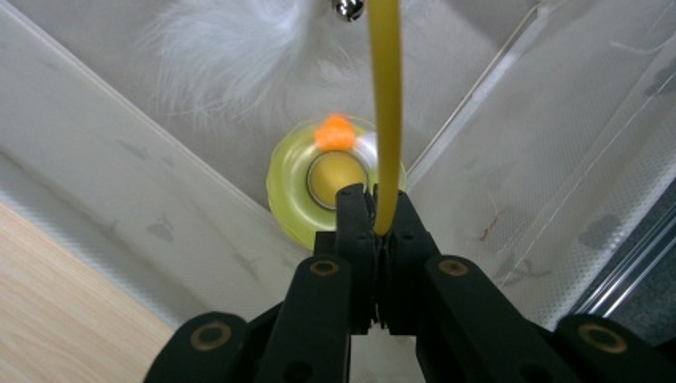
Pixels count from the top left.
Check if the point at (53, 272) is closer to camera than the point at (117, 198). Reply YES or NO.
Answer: NO
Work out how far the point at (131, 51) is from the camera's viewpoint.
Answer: 26.6 centimetres
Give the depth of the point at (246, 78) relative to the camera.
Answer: 27.1 centimetres
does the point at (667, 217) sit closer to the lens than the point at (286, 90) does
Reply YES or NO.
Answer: NO
